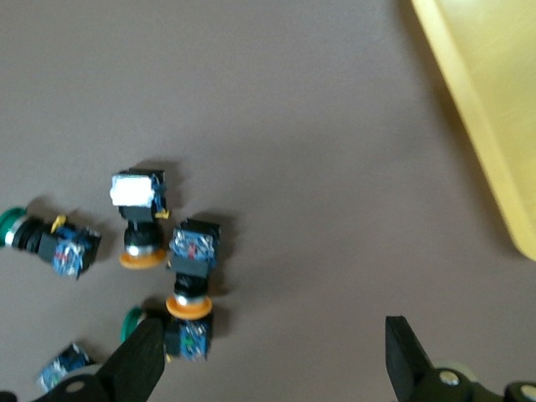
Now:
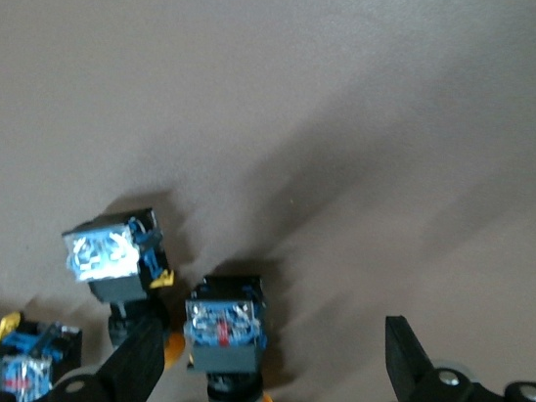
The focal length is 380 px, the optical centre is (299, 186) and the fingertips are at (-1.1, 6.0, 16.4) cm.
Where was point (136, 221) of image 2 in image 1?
[155, 176]
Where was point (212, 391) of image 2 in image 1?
[178, 284]
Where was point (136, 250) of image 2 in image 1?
[152, 193]
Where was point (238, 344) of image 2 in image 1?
[199, 259]
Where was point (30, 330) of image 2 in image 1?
[71, 228]
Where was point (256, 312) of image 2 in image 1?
[214, 243]
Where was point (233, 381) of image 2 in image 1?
[191, 281]
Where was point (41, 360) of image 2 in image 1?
[78, 245]
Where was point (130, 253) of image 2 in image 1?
[148, 194]
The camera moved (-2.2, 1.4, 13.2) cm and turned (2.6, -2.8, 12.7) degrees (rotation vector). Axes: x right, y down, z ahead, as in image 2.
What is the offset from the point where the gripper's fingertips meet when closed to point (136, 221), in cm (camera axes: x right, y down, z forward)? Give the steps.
Match in image 1: (155, 176)
Lens distortion: small
Corrected for the turn = (155, 176) rotated by (-2.6, 2.8, -12.7) degrees = (179, 223)
Parallax in x = 179 - 136 = 43 px
Pixels from centre = 179 - 299 = -120 px
Depth = (focal length · move right - pixels from centre · move ahead) / parallax = (380 · (-2.2) - (-120) · 13.2) / 43 = (-836 - (-1584)) / 43 = 748 / 43 = 17.4 cm
Right of the camera = (x - centre x) · depth / focal length = (136 - 299) · 17.4 / 380 = -7.5 cm
Down from the camera = (y - centre y) · depth / focal length = (221 - 186) · 17.4 / 380 = 1.6 cm
From the fingertips = (right, down, depth) - fingertips = (-7.5, 1.6, 17.4) - (-1.1, 6.0, 16.4) = (-6.4, -4.4, 1.0) cm
Would the fingertips close on that exact spot? no
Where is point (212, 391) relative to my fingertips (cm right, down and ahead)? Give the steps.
Match in image 1: (178, 284)
Lens distortion: small
Corrected for the turn = (178, 284) rotated by (-2.6, 2.8, -12.7) degrees = (223, 323)
Parallax in y = 323 - 391 = -68 px
Pixels from centre = 323 - 186 = 137 px
Depth = (focal length · move down - pixels from centre · move ahead) / parallax = (380 · 1.4 - 137 · 13.2) / (-68) = (532 - 1808.4) / (-68) = -1276.4 / (-68) = 18.8 cm
Right of the camera ≈ -4.4 cm
Down from the camera ≈ 10.3 cm
From the fingertips = (right, down, depth) - fingertips = (-4.4, 10.3, 18.8) - (-1.1, 6.0, 16.4) = (-3.3, 4.3, 2.4) cm
Would the fingertips close on that exact spot? no
